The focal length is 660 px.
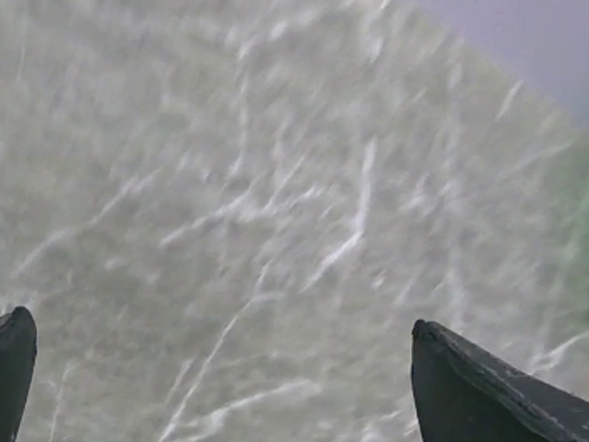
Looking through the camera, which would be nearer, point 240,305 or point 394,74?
point 240,305

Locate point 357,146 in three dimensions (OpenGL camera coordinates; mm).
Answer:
(54, 65, -586)

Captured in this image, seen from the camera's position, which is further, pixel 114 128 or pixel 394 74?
pixel 394 74

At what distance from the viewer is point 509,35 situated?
68.5cm

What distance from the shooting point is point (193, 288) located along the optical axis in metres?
0.470

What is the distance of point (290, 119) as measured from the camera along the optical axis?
55.3 centimetres

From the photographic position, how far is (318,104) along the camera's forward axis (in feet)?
1.883

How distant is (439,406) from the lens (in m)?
0.128

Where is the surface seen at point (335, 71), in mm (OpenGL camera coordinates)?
(35, 132, -593)

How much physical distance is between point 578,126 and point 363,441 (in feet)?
1.524

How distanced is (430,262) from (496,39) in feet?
0.830

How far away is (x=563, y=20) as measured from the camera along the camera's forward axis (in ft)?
2.144

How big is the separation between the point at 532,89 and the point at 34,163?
0.546 meters

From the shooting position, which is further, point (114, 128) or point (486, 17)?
point (486, 17)

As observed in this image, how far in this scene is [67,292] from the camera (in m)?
0.421

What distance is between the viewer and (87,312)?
1.393ft

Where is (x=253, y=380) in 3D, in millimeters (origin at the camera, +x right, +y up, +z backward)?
(-31, -118, -478)

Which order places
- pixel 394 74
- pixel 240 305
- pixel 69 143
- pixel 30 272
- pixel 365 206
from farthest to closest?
pixel 394 74
pixel 365 206
pixel 240 305
pixel 69 143
pixel 30 272

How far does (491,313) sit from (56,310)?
15.88 inches

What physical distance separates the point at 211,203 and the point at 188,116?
0.069 meters

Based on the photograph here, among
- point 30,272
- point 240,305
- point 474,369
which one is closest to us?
point 474,369

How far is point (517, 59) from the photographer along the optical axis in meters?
0.712

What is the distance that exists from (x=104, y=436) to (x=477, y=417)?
357 millimetres
